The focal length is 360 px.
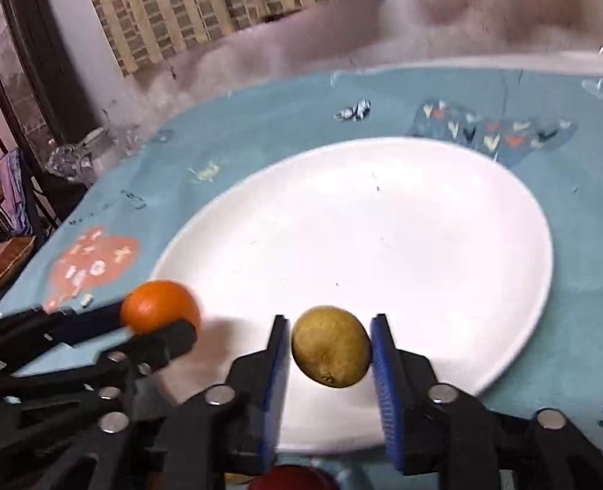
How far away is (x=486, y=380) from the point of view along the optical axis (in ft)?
0.411

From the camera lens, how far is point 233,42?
1021 millimetres

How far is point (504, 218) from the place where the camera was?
198mm

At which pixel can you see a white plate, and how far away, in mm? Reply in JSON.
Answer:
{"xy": [396, 232], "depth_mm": 249}

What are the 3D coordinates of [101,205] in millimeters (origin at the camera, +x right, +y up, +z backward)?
(-291, 54, -468)

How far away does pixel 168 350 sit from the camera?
160 mm

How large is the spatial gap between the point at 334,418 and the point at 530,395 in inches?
3.76

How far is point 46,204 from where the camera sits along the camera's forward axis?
174.0 centimetres

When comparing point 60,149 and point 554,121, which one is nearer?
point 554,121

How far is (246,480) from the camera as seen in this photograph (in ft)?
0.519

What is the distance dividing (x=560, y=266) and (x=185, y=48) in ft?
3.971

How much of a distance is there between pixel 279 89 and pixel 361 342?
53.9 cm

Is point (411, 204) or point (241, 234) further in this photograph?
point (241, 234)

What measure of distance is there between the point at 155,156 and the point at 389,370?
536 millimetres

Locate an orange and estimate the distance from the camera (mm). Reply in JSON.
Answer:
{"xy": [159, 306], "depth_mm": 173}

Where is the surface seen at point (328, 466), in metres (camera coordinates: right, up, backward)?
(0.011, -0.105, -0.148)

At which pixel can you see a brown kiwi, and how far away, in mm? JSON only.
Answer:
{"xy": [330, 345], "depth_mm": 112}

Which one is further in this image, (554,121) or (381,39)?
(381,39)

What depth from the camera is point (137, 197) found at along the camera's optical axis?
0.429 m

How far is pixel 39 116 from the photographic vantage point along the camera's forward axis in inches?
48.77
